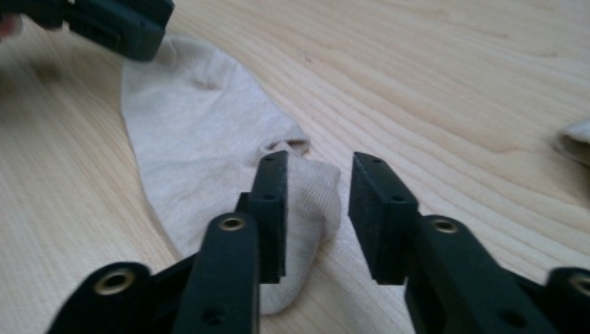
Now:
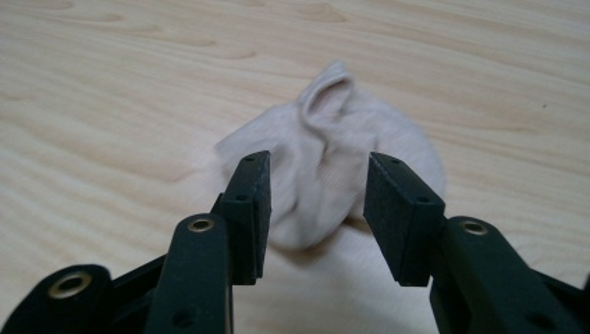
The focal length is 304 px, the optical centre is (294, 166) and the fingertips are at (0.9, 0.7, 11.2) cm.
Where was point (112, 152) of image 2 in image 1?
[428, 110]
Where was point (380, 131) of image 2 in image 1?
out of view
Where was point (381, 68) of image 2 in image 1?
out of view
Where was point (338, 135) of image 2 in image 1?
out of view
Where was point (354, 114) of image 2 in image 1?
out of view
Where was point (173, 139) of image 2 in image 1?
[487, 114]
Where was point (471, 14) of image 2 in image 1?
out of view
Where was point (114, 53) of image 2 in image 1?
[408, 27]
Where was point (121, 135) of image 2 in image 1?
[433, 98]
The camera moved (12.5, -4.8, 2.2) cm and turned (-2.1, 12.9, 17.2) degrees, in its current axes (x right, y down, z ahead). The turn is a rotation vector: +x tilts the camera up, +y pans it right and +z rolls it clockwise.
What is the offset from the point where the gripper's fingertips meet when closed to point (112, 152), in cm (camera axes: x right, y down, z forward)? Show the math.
Same point in image 1: (428, 110)
Lens distortion: small
Corrected for the turn = (428, 110) rotated by (2.1, -12.9, -17.2) degrees = (332, 77)
Disparity in x = 332 - 112 = 220 px
Pixels from centre = 332 - 294 = 38 px
Depth = (focal length × move right - pixels from centre × move ahead) / disparity = (304 × 12.5 - 38 × 2.2) / 220 = (3800 - 83.6) / 220 = 3716.4 / 220 = 16.9 cm
Right of the camera = (x - centre x) × depth / focal length = (112 - 294) × 16.9 / 304 = -10.1 cm
Down from the camera = (y - centre y) × depth / focal length = (152 - 166) × 16.9 / 304 = -0.8 cm
Offset = (right, down, depth) - fingertips = (-10.1, -0.8, 16.9) - (0.9, 0.7, 11.2) = (-11.0, -1.5, 5.7) cm
Between the fingers? no
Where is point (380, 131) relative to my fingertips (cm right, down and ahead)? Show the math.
Same point in image 1: out of view, so can't triangulate
Estimated depth ≈ 16.4 cm
Right of the camera = (x - centre x) × depth / focal length = (380 - 294) × 16.4 / 304 = 4.6 cm
Down from the camera = (y - centre y) × depth / focal length = (131 - 166) × 16.4 / 304 = -1.9 cm
Offset = (right, down, depth) - fingertips = (4.6, -1.9, 16.4) - (0.9, 0.7, 11.2) = (3.7, -2.6, 5.2) cm
Between the fingers? no
